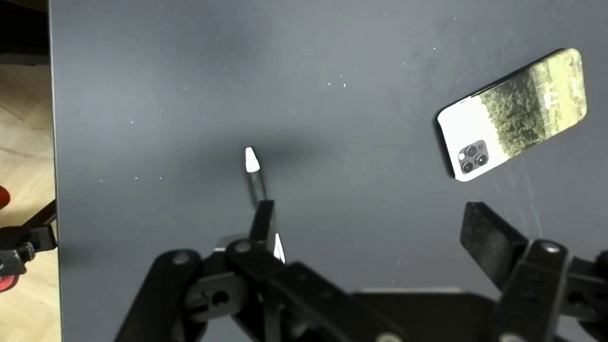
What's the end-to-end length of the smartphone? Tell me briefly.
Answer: About 15.0 cm.
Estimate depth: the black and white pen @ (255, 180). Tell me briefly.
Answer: 29.4 cm, roughly.
